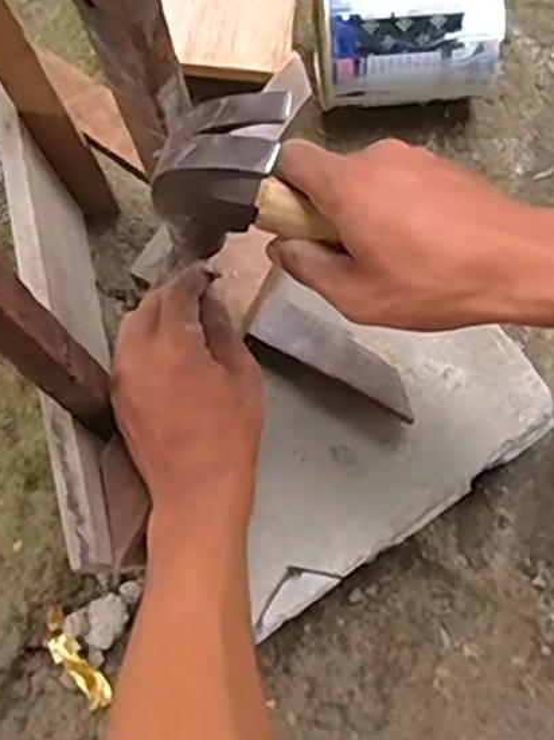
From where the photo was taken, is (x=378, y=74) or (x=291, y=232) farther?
(x=378, y=74)

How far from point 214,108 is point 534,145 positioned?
1.286 ft

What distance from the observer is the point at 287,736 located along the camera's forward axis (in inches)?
21.80

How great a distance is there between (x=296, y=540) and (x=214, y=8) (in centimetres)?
39.9

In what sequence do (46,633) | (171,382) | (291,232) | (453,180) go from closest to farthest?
(453,180), (291,232), (171,382), (46,633)

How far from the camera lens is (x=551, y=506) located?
583mm

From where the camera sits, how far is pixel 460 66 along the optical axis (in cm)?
56.7

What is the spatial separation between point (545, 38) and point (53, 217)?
1.406ft

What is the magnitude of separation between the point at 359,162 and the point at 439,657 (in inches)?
14.52

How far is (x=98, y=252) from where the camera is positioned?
63.1 cm

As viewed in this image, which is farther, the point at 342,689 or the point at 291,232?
the point at 342,689

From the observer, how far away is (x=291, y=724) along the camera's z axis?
555 mm

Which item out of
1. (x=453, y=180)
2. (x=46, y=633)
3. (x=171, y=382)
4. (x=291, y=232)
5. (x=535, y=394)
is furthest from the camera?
(x=46, y=633)

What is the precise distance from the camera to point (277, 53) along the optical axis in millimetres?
602

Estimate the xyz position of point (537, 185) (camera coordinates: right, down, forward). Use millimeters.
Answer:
(205, -145, 629)

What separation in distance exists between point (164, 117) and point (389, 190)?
4.33 inches

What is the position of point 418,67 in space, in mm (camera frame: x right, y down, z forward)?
(101, -215, 565)

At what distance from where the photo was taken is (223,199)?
35.6 centimetres

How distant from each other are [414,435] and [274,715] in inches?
8.09

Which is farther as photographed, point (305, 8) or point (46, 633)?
point (305, 8)

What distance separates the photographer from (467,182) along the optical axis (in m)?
0.324

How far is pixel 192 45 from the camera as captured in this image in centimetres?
60.1

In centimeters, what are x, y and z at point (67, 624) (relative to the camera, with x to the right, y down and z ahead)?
(-14.1, 17.0, 57.6)
